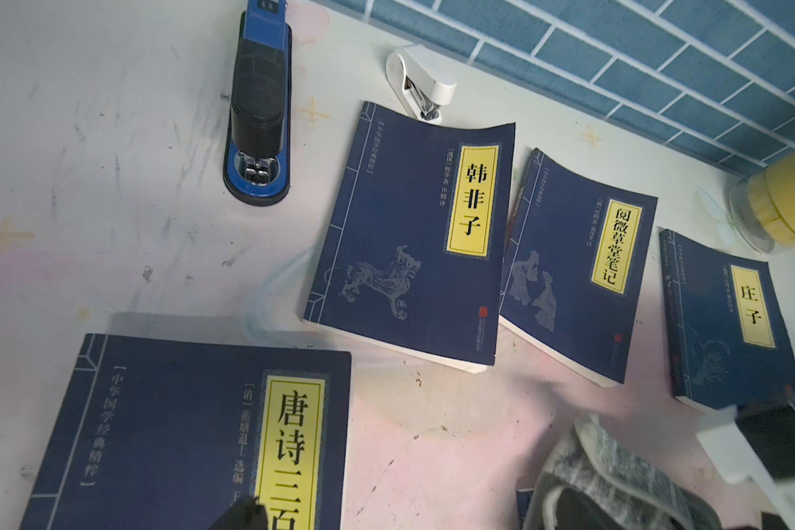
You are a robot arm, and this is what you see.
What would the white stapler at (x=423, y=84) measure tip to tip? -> Roughly 6.1 centimetres at its longest.
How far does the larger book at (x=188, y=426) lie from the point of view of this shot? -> Approximately 16.7 centimetres.
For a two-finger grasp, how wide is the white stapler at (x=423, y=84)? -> I'd estimate 4.0 centimetres.
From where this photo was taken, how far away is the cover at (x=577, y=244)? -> The depth is 32.3 centimetres.
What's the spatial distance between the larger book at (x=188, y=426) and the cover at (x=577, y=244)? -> Around 31.8 centimetres.
